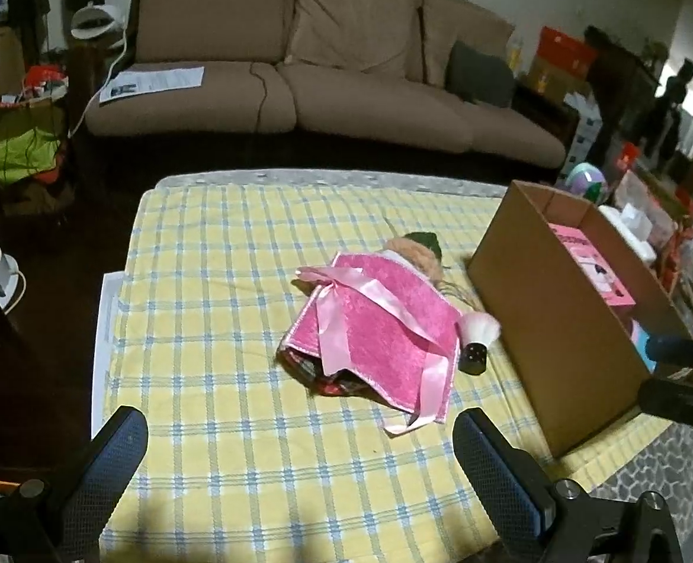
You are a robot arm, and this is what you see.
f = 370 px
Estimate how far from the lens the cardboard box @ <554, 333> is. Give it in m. 0.34 m
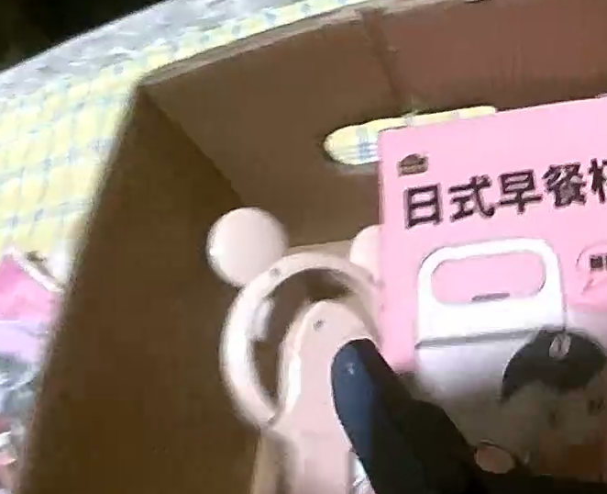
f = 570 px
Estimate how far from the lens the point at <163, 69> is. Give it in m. 0.20 m
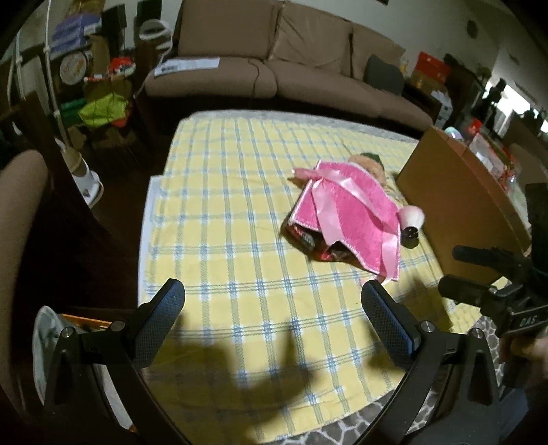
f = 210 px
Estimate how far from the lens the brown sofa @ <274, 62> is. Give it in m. 1.00 m
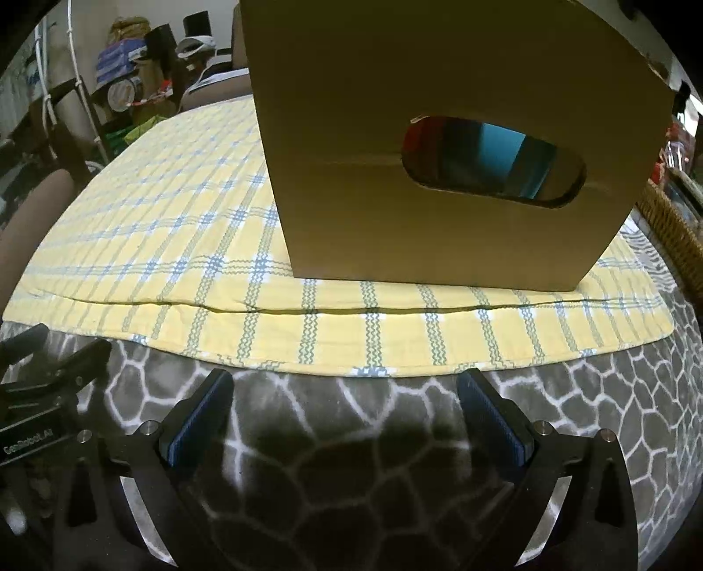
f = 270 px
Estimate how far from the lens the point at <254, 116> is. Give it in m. 0.32 m
